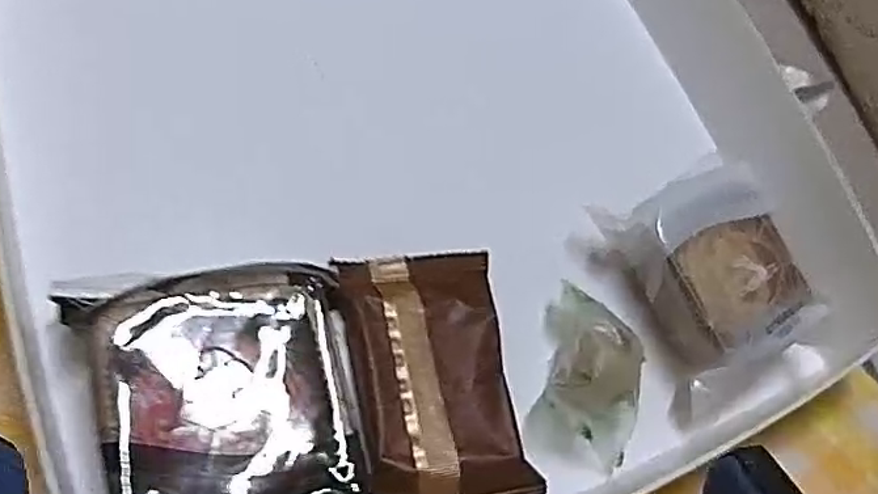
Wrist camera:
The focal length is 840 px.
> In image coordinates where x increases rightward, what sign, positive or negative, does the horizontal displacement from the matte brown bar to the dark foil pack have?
Negative
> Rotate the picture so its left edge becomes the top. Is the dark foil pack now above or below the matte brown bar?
Above
